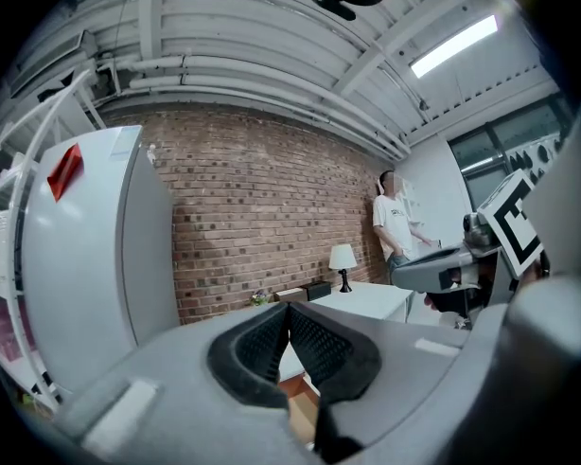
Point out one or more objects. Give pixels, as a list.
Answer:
- drawer (301, 414)

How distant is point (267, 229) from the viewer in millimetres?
1021

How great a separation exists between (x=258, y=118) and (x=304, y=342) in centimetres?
162.5

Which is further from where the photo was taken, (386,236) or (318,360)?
(386,236)

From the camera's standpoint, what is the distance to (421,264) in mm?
128

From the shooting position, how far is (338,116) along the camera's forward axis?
132.6cm

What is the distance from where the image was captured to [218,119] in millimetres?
979

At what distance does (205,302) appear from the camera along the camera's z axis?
2.486 feet

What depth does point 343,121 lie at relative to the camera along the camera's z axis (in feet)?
4.588

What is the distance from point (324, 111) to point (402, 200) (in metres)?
1.396

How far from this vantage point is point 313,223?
47.83 inches

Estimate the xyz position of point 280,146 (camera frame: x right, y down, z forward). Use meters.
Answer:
(-0.090, -0.795, 1.209)

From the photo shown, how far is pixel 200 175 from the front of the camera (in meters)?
0.867

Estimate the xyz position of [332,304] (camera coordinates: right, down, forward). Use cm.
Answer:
(26.4, 45.0, 82.5)

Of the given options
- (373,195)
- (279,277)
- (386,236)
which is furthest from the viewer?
(373,195)

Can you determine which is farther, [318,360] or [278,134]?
[278,134]

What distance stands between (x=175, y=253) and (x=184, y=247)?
64 millimetres

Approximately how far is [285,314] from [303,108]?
1.766 metres
